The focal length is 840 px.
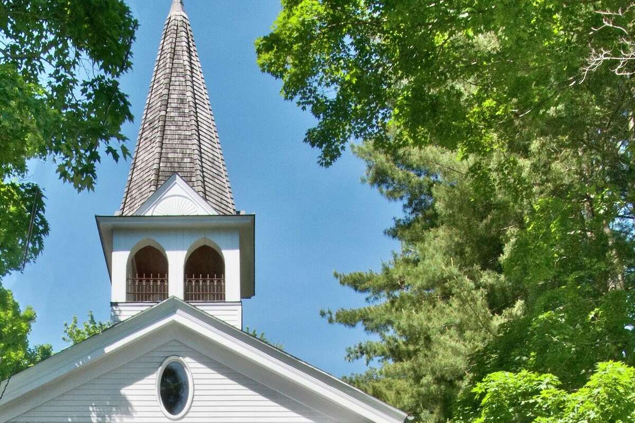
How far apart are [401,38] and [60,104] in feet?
18.3

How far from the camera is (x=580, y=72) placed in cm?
1384

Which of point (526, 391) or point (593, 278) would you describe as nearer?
point (526, 391)

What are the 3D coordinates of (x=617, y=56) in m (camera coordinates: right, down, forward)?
(5.12, -2.65, 14.37)

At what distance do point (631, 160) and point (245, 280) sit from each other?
29.8 ft

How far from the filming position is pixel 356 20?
1446cm

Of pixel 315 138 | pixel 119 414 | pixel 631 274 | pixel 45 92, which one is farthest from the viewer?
pixel 631 274

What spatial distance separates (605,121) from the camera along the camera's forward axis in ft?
59.0

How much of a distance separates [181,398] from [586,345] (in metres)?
6.94

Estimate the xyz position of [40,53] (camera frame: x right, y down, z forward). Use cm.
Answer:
(-388, -222, 1177)

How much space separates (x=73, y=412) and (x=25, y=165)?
157 inches

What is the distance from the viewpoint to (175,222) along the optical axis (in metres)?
16.6

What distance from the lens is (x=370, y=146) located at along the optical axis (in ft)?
99.2

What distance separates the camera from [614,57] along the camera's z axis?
515 inches

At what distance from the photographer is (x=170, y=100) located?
62.8 ft

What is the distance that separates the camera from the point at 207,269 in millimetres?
18797

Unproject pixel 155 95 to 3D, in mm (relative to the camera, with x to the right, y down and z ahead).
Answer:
(-3767, -2686, 19547)

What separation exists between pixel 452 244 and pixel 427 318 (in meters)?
2.44

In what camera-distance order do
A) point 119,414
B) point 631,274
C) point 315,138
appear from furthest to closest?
point 631,274 → point 315,138 → point 119,414

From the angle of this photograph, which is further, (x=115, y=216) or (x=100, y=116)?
(x=115, y=216)

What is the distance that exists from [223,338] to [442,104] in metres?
5.51

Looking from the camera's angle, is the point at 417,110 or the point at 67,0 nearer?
the point at 67,0

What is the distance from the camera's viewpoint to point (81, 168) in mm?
11703
